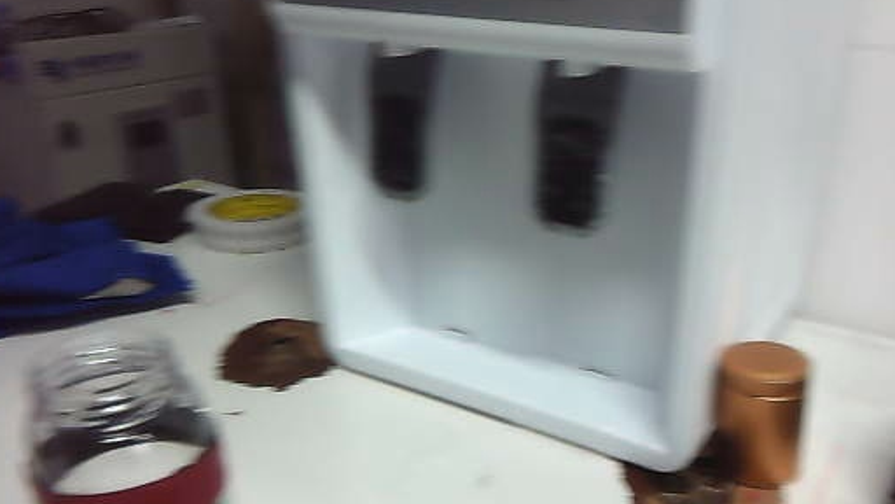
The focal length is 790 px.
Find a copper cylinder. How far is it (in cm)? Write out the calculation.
Pixel: (763, 373)
Opposite edges: (751, 486), (766, 341)
Apparent size = sqrt((766 - 751)^2 + (486 - 341)^2) = 146 px
True size: about 7.8 cm
Depth = focal length * true size / apparent size = 790 * 7.8 / 146 = 42.2 cm
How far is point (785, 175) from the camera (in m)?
0.47
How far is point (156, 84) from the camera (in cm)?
179.0
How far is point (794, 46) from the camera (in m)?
0.41
